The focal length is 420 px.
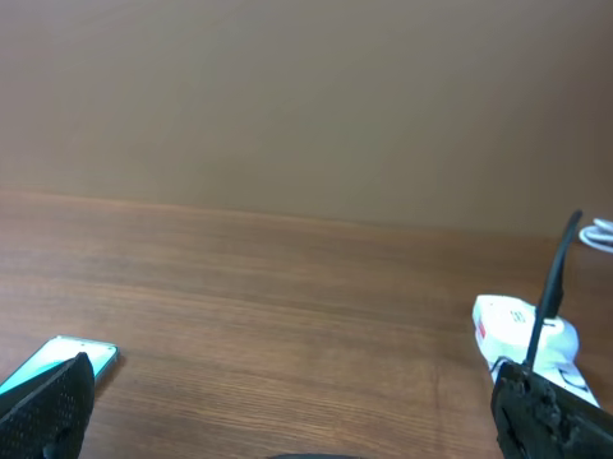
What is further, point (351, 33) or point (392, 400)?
point (351, 33)

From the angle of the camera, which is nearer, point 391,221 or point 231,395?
point 231,395

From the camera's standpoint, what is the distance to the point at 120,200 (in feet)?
2.212

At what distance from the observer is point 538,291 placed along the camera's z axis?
0.484 metres

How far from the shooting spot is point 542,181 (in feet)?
1.916

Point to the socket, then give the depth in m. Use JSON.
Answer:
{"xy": [524, 334], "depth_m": 0.326}

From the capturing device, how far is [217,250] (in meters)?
0.539

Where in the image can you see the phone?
(46, 357)

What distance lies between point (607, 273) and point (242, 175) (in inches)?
20.06

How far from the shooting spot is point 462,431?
0.306 metres

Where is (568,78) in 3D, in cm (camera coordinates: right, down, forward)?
(32.9, -19.0, 52.5)

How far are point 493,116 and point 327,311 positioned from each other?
0.350 metres

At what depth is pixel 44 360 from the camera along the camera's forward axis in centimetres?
33.9

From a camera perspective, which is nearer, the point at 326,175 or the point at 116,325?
the point at 116,325

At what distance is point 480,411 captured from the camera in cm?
32.4

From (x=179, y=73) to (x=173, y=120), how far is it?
6.9cm

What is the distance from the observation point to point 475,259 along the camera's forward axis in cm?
54.8

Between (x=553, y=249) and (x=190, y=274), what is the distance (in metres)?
0.492

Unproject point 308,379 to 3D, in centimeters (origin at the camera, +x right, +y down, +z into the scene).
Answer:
(0.1, 12.5, 34.6)
